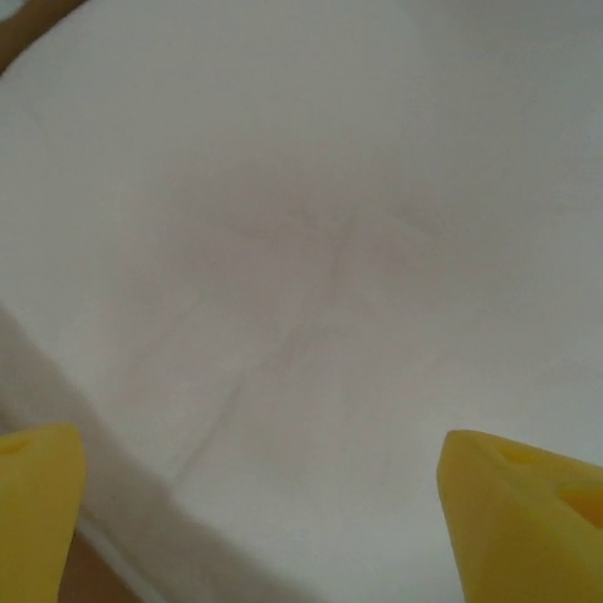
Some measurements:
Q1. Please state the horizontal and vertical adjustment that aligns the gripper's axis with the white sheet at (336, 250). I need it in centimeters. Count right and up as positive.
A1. [1.8, 2.1]

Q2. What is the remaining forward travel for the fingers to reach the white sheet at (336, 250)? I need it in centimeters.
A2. 4.8

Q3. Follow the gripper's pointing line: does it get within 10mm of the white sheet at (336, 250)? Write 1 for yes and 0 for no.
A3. 0

